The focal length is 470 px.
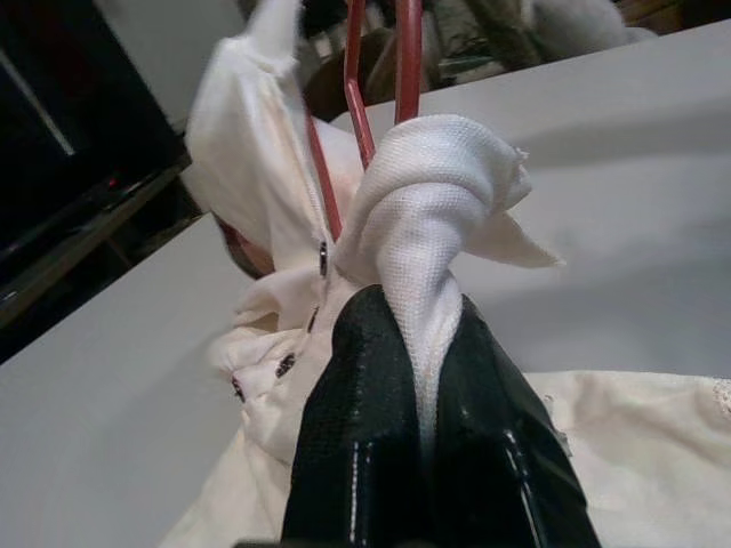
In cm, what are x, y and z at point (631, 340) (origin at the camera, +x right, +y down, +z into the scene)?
(13.5, 3.5, 24.0)

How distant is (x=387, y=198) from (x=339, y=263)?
28 mm

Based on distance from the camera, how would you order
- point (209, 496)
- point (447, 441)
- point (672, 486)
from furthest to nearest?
point (209, 496)
point (672, 486)
point (447, 441)

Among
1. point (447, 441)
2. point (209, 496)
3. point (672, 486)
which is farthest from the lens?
point (209, 496)

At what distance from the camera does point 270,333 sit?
0.246 metres

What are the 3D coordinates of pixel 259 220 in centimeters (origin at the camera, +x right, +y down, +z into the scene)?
(-5.3, -2.5, 22.1)

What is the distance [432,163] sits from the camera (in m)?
0.075

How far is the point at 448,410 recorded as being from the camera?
61 mm

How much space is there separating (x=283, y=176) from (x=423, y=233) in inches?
5.28

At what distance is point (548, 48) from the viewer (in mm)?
930

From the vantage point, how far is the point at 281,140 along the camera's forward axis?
0.643 ft

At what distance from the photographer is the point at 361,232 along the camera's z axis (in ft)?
0.280

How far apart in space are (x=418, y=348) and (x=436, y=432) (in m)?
0.012

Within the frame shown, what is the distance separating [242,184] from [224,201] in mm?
19

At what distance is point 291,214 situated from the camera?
0.198 m

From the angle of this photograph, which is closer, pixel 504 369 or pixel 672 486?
pixel 504 369

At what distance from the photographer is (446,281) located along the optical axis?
0.243 feet

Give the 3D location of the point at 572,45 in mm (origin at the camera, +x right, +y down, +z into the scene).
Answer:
(395, -448, 902)

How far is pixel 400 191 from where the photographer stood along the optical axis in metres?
0.076

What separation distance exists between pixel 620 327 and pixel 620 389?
2.16 inches

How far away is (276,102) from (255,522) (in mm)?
187

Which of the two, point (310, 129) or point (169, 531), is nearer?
point (310, 129)

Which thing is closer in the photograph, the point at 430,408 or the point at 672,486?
the point at 430,408
